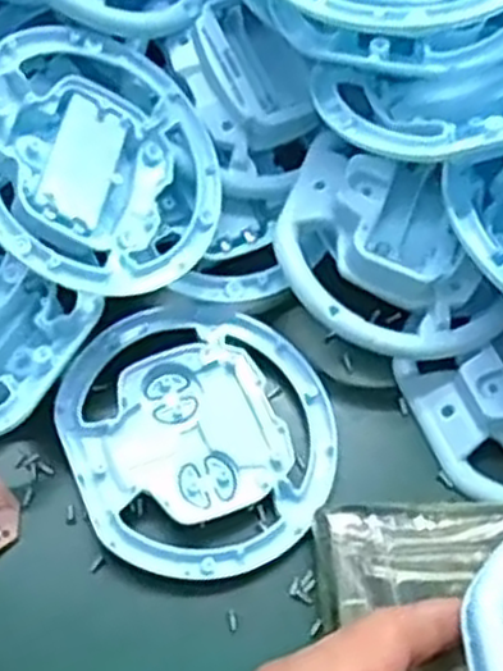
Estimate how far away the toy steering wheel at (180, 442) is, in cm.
35.6
